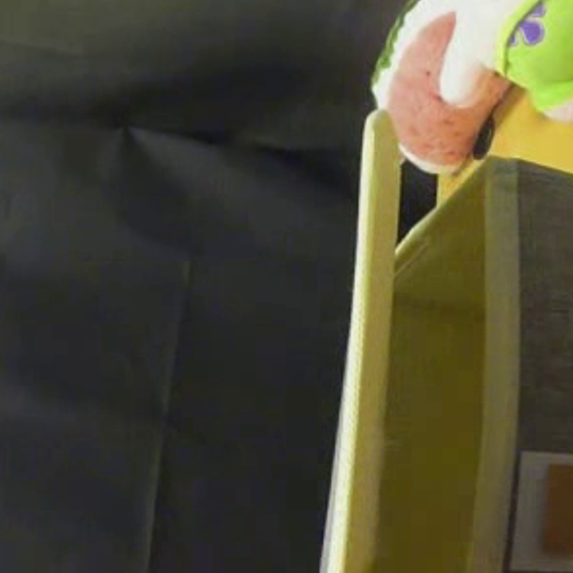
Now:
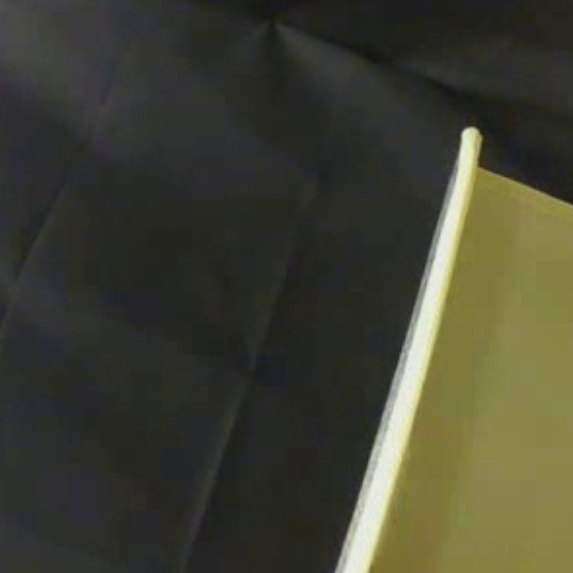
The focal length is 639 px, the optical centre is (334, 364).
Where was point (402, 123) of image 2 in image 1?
[249, 191]
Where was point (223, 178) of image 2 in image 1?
[110, 269]
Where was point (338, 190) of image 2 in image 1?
[204, 260]
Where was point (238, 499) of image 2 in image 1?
[178, 526]
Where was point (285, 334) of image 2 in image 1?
[185, 386]
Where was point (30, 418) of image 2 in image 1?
[2, 488]
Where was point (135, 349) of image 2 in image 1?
[71, 420]
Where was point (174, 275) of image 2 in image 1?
[89, 356]
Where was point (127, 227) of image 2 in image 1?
[45, 323]
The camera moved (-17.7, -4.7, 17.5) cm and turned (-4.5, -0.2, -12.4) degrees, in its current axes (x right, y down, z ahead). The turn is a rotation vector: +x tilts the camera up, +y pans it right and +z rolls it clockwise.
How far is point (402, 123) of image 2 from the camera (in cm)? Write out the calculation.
Match in image 1: (249, 191)
Lens distortion: too large to triangulate
Depth ≈ 93.1 cm
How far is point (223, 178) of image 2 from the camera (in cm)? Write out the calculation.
Match in image 1: (110, 269)
Lens distortion: too large to triangulate
Depth ≈ 91.4 cm
